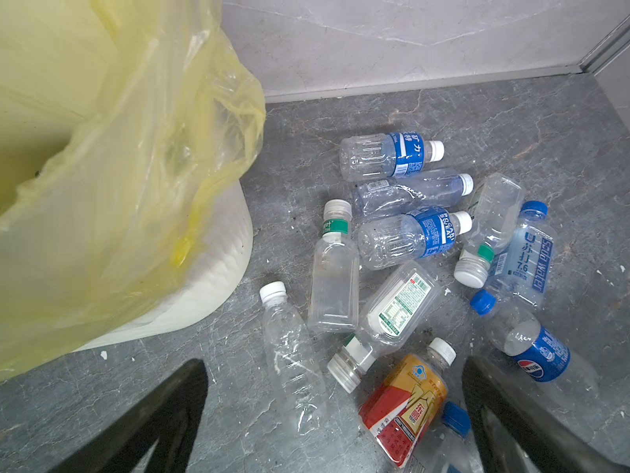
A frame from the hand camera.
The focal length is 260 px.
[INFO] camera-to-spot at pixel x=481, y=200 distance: 373 mm
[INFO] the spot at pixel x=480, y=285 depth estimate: 350 mm
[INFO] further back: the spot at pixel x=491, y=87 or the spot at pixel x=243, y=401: the spot at pixel x=491, y=87
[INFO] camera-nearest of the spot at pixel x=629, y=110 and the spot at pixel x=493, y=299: the spot at pixel x=493, y=299
